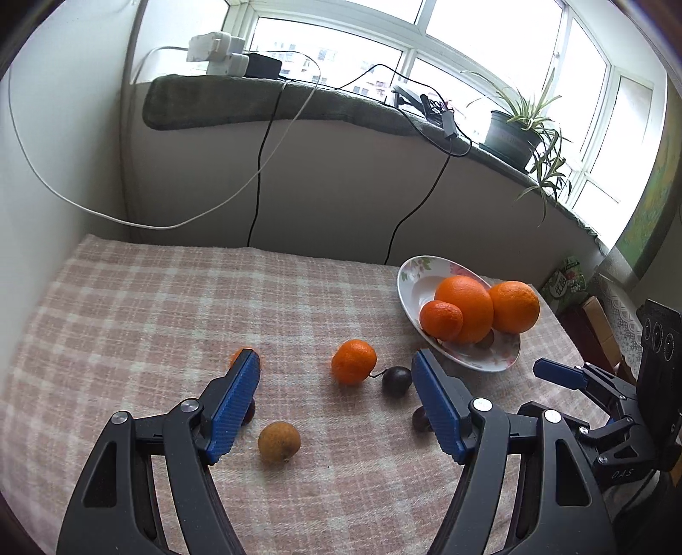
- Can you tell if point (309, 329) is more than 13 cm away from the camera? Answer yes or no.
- yes
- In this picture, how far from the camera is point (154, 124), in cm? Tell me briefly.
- From where the picture was taken, point (154, 124) is about 26.4 cm away.
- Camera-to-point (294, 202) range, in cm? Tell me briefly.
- Point (294, 202) is at a depth of 39.9 cm.
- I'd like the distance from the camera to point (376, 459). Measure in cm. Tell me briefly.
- Seen from the camera, point (376, 459) lies at a depth of 16.4 cm.
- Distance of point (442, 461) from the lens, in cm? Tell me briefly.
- In camera coordinates, point (442, 461) has a depth of 16.7 cm.
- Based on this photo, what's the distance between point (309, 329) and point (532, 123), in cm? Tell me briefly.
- As the crow flies, point (309, 329) to point (532, 123) is 62.4 cm.
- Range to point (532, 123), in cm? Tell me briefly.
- The z-distance from the camera to point (532, 123) is 37.4 cm.
